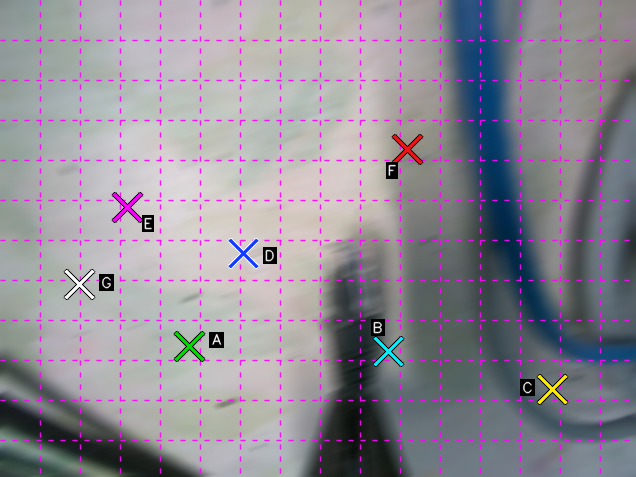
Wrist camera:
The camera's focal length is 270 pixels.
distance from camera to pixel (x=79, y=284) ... 3 inches
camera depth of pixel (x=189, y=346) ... 4 inches
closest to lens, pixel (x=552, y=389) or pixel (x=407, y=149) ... pixel (x=407, y=149)
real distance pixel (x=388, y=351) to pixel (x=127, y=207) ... 4 inches
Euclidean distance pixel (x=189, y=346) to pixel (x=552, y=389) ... 6 inches
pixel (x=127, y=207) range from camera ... 3 inches
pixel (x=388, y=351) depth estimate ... 4 inches
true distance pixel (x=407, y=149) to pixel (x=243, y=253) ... 2 inches
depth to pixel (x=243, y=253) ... 3 inches
